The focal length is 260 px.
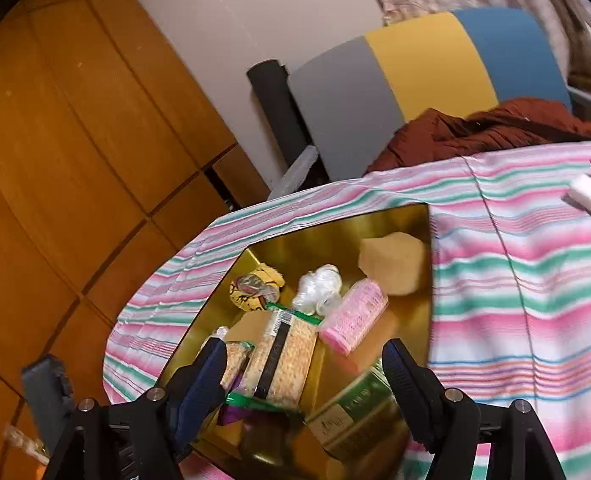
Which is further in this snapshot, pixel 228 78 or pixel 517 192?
pixel 228 78

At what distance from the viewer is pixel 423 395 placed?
0.065 meters

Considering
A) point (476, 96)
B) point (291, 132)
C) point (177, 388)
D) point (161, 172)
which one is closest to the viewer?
point (177, 388)

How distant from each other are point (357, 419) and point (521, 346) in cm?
13.0

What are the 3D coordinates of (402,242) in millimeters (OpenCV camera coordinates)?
(95, 1, 219)

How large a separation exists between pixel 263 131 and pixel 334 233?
121.9 centimetres

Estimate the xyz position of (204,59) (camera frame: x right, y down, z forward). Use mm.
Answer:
(-500, -1018, 1126)

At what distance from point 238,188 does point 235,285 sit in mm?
1108

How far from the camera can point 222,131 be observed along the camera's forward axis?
132.3 centimetres

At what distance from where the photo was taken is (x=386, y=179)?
43.1 cm

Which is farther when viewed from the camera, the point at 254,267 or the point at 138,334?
the point at 138,334

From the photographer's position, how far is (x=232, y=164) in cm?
134.1

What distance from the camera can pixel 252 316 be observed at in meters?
0.278

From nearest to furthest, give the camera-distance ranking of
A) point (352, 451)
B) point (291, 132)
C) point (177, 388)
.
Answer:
point (177, 388) < point (352, 451) < point (291, 132)

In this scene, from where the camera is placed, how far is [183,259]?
2.325ft

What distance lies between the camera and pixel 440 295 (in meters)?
0.205

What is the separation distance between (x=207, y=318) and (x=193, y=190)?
2.929 ft

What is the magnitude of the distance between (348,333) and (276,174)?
1410mm

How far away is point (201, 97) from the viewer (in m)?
1.223

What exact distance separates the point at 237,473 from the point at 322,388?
0.340 ft

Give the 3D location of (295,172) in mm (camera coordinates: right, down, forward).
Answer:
(-1, -226, 853)

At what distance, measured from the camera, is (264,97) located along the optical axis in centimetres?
108.3

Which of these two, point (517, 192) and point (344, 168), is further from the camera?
point (344, 168)
